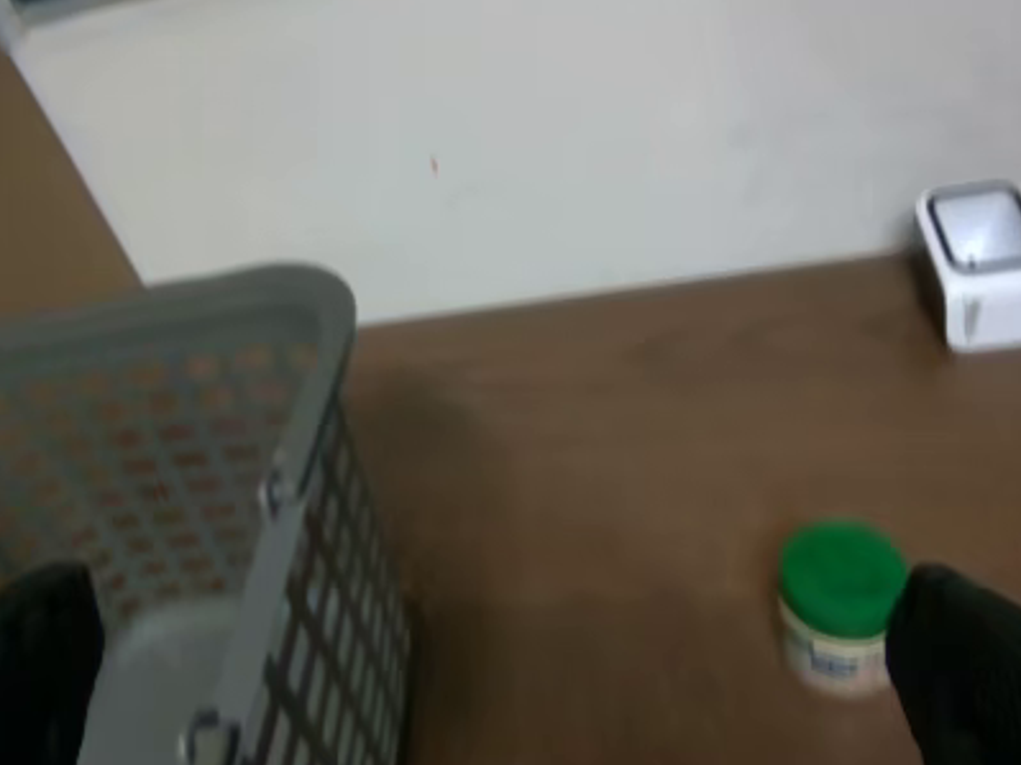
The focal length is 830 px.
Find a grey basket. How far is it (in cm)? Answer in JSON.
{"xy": [113, 438], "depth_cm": 50.8}
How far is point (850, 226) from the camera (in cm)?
76.8
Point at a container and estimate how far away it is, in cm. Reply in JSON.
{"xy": [843, 579], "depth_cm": 44.4}
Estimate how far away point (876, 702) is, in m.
0.469
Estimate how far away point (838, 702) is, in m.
0.474
